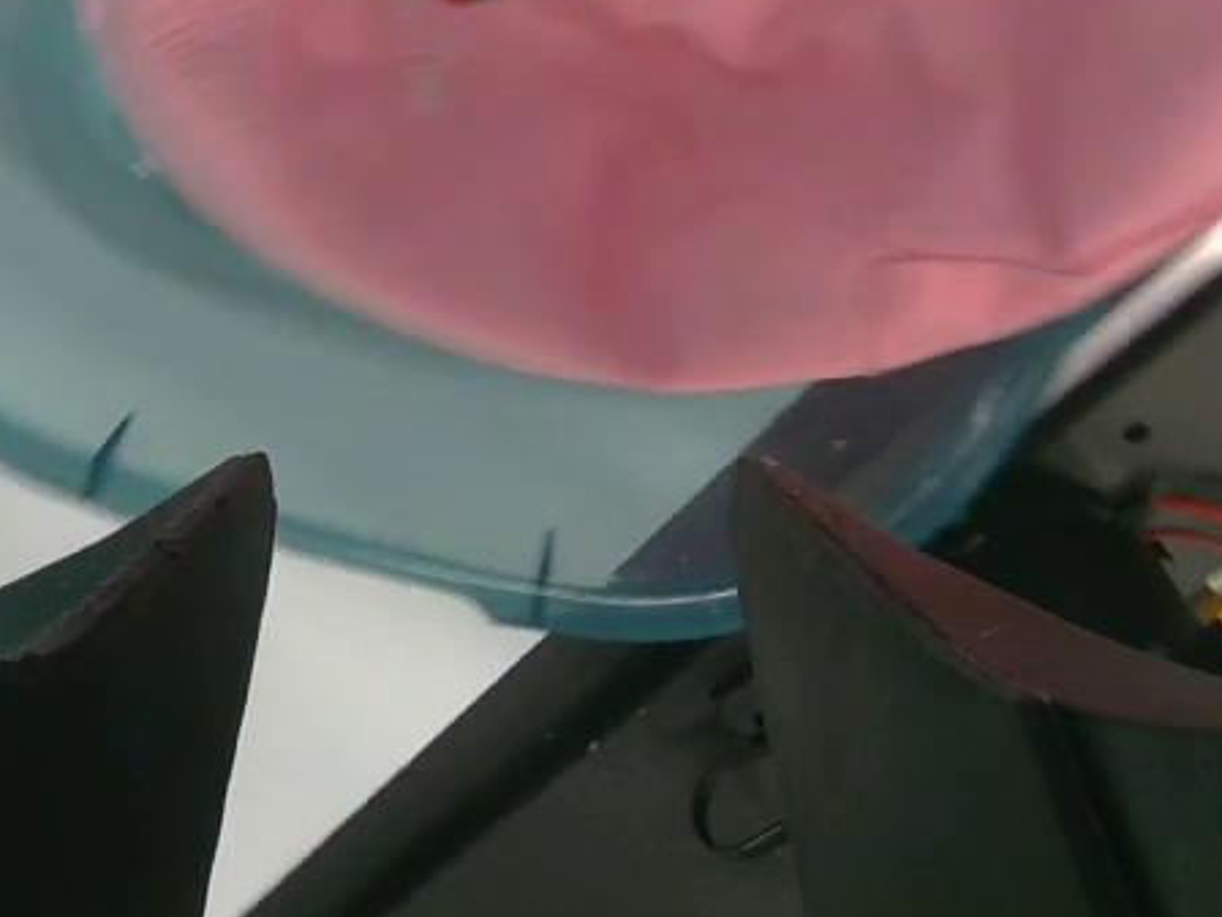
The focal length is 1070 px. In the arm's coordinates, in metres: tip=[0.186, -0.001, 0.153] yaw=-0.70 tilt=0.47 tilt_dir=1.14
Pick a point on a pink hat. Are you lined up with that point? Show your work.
Pink hat: pixel (657, 44)
Going straight down, the gripper lands at: (560, 277)
Offset right in the picture ≈ 0.018 m
Offset up in the picture ≈ 0.042 m
Picture right, in the arm's axes = (cos(yaw), sin(yaw)) = (cos(-0.70), sin(-0.70)) = (0.765, -0.644)
Picture up, in the arm's axes = (-sin(yaw), cos(yaw)) = (0.644, 0.765)
Move = offset right × picture right + offset up × picture up = 0.018 × (0.765, -0.644) + 0.042 × (0.644, 0.765) = (0.041, 0.021) m
Target = tip + move = (0.186, -0.001) + (0.041, 0.021) = (0.227, 0.020) m
Length of the move = √(0.041² + 0.021²) = 0.046 m
Lined up (within 0.02 m)? 0.046 ≥ 0.02, so no
